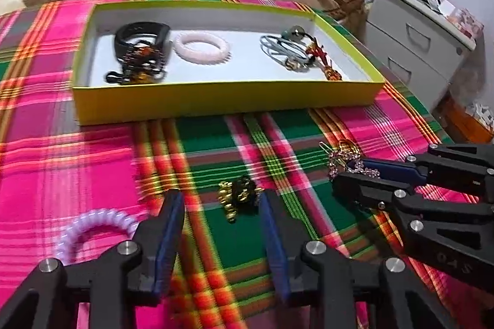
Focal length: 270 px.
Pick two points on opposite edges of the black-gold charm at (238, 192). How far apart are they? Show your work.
Real size ≈ 2.2 cm
Edges: (233, 179), (247, 212)
Size in pixels = √((247 − 233)² + (212 − 179)²) = 36 px
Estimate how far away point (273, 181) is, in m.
0.171
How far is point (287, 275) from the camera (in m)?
0.070
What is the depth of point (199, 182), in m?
0.161
